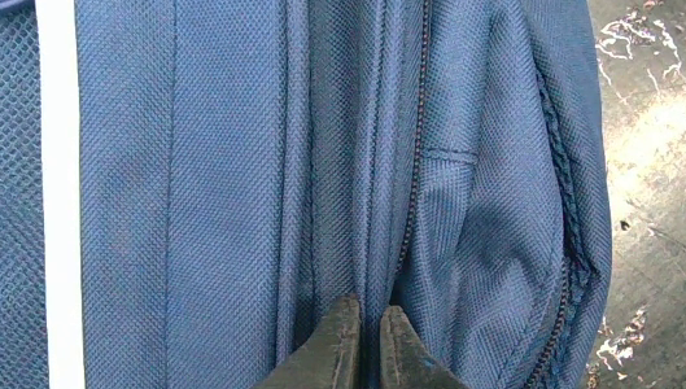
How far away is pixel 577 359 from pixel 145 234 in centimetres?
12.4

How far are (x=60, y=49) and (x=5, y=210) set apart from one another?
0.046 metres

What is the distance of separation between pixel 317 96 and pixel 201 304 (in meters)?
0.056

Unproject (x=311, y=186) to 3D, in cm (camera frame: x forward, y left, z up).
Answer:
(13.6, 0.7, 0.2)

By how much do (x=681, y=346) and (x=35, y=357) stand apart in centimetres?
21.8

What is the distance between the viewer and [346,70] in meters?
0.136

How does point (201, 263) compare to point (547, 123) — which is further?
point (547, 123)

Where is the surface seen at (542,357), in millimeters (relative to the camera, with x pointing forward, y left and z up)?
(160, -60, -48)

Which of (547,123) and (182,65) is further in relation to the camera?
(547,123)

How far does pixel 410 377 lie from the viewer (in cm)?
8.8

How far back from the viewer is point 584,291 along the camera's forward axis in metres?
0.157

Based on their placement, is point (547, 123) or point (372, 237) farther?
point (547, 123)

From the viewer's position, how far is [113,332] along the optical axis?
0.452 ft

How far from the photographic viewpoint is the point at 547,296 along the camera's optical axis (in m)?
0.153

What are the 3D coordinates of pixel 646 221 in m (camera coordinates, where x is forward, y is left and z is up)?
(0.201, -0.113, -0.010)

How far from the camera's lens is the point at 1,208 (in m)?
0.147

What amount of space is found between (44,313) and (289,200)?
0.075 meters

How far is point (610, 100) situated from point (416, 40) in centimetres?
10.5

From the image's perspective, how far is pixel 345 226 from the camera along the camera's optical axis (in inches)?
5.41

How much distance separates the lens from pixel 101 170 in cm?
13.4

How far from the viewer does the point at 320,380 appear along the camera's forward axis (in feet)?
0.287
